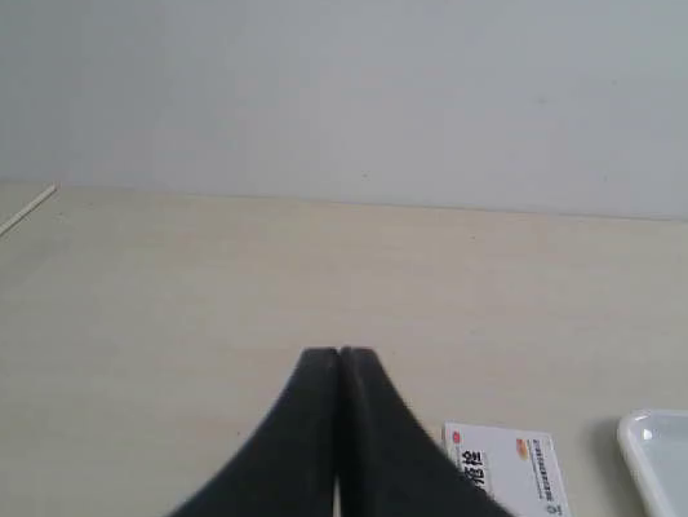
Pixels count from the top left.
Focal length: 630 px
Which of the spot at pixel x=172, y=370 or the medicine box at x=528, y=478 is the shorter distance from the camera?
The medicine box at x=528, y=478
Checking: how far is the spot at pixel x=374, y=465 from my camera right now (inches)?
About 3.1 inches
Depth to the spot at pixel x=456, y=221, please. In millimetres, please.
About 665 millimetres
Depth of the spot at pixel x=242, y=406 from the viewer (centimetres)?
About 41.5 centimetres
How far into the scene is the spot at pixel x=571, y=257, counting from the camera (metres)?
About 0.601 metres
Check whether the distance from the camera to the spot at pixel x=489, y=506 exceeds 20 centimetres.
No
